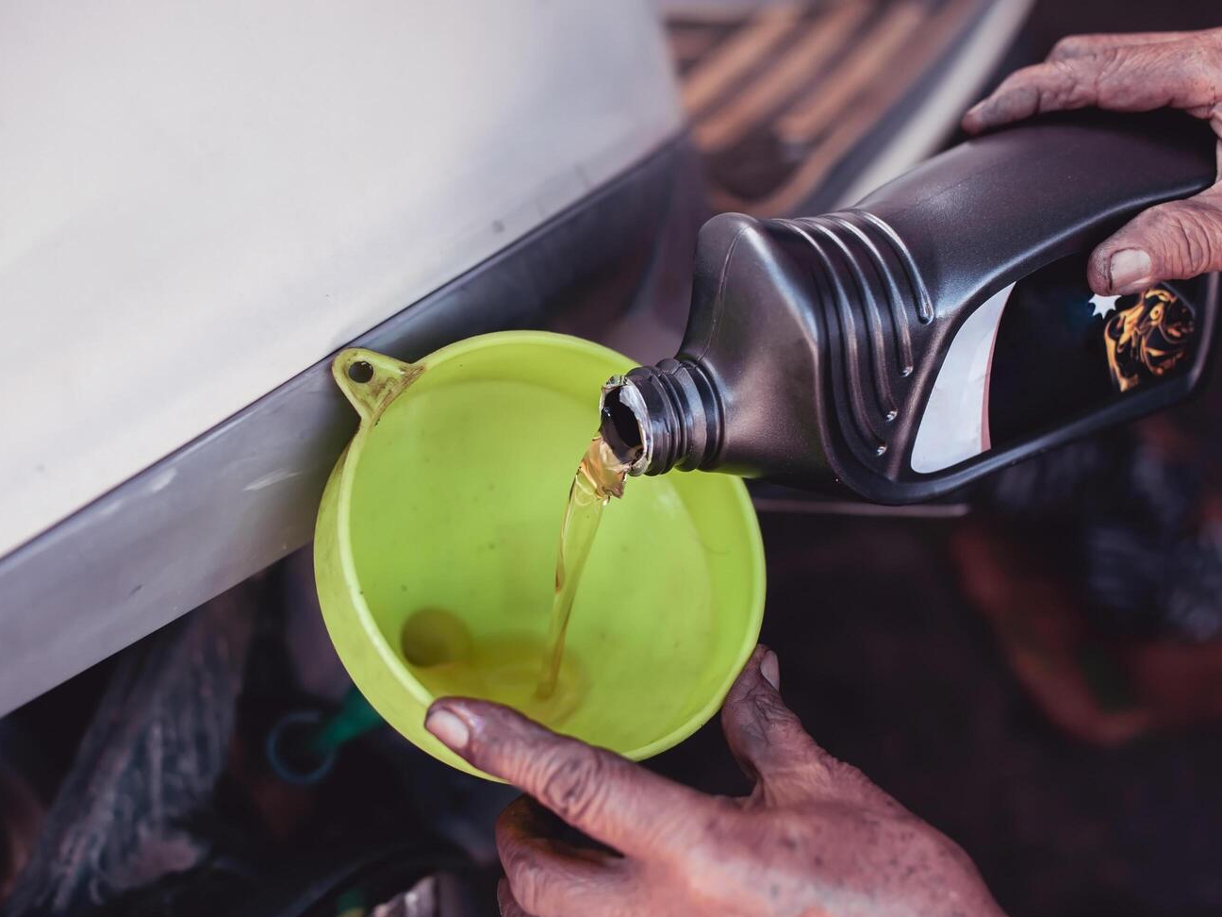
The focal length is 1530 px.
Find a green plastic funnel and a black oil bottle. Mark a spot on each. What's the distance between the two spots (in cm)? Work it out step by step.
Green plastic funnel: pixel (495, 549), depth ≈ 50.1 cm
Black oil bottle: pixel (931, 322), depth ≈ 42.3 cm
Gap across the image ≈ 14.3 cm
Depth gap = 50.1 − 42.3 = 7.8 cm
Straight-line distance = √(gap across the image² + depth gap²) = √(14.3² + 7.8²) = 16.3 cm
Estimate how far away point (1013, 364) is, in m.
0.458
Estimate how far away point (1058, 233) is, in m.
0.451
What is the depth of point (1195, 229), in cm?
47.2
